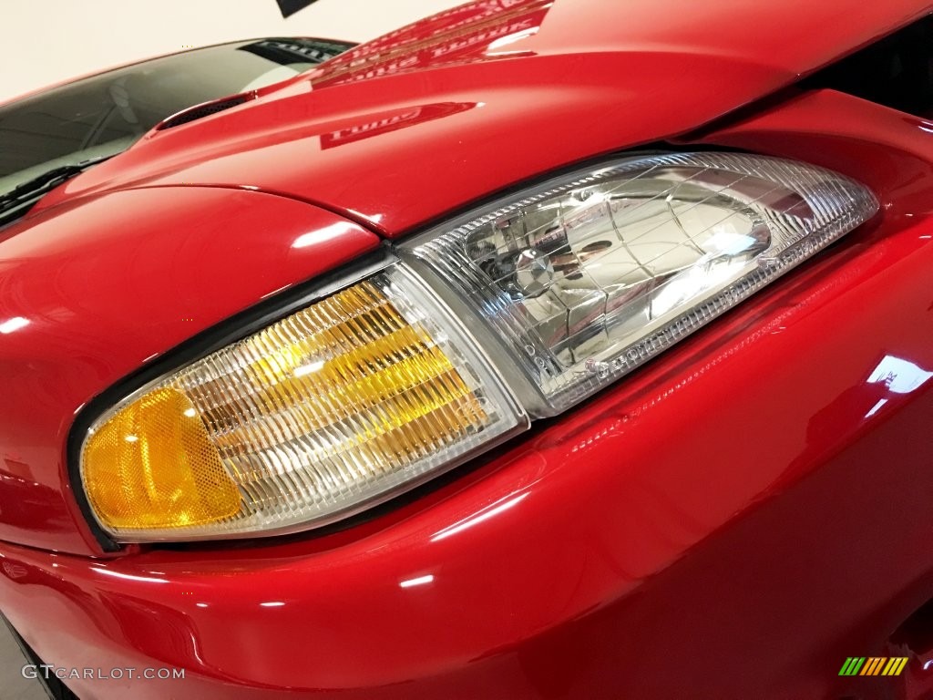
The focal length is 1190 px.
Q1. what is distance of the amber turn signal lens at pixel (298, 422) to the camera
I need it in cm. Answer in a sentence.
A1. The depth of the amber turn signal lens at pixel (298, 422) is 68 centimetres.

